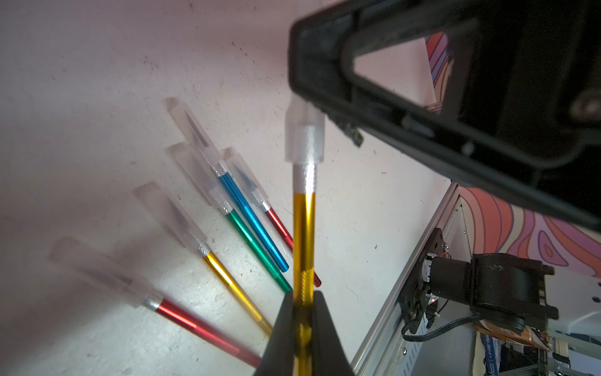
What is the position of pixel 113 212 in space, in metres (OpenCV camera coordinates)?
(-0.102, 0.014, 0.113)

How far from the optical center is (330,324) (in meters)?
0.073

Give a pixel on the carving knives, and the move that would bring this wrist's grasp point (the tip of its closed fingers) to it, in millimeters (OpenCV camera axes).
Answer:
(254, 224), offset (-36, -22, 66)

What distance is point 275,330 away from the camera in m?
0.071

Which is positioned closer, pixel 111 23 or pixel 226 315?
pixel 111 23

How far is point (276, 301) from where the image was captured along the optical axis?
0.178 metres

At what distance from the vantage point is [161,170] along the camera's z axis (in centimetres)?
12.9

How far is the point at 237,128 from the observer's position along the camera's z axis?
0.162 m

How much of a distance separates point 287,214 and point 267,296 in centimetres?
6.6

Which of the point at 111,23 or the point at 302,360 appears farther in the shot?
the point at 111,23

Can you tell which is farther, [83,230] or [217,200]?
[217,200]

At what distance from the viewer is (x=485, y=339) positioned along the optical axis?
61.3 centimetres

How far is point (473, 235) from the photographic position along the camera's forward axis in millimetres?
584

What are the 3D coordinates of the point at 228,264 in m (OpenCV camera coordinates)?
(-0.053, 0.054, 0.153)

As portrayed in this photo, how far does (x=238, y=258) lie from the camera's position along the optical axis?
15.8cm

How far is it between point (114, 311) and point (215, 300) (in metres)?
0.054

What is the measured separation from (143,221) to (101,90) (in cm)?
7.0

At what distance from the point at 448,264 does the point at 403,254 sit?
0.079 m
